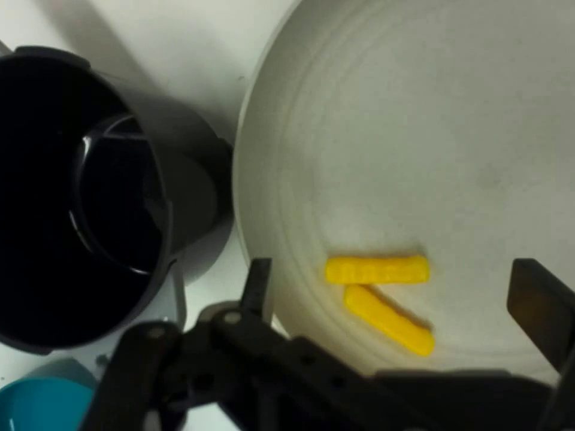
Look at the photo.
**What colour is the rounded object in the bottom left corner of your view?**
Teal blue

**Tell me how far into the scene the plate at pixel (x=487, y=149) sits, measured from the camera. Round it.**
I'd say 8 in.

**Compared with point (x=66, y=393), is point (x=276, y=119) farther from the camera?**
No

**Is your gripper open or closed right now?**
Your gripper is open.

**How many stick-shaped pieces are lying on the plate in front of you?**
There are two stick-shaped pieces on the plate.

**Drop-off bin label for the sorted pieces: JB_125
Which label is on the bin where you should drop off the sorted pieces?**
JB_125

**How far would I have to move to get from the plate at pixel (x=487, y=149) to the black pot at pixel (x=8, y=209) in a straight line? Round it.**
Estimated: 9 in.

**Depth of the black pot at pixel (x=8, y=209) from the viewer? Round it.**
Maybe 8 in.

